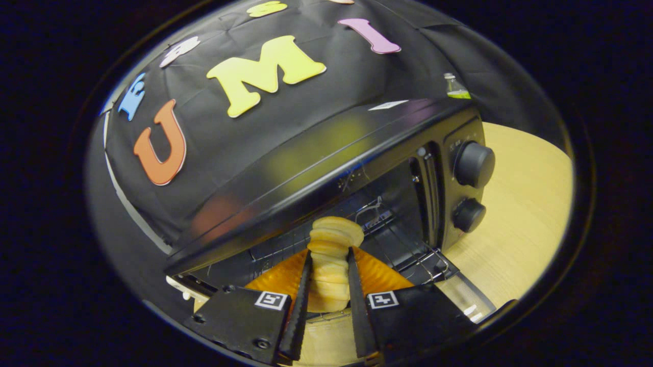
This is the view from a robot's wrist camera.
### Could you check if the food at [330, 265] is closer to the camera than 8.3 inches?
yes

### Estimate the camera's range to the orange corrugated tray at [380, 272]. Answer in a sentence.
Its depth is about 3.6 inches.

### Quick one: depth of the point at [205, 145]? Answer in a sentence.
It's 15.9 inches away.

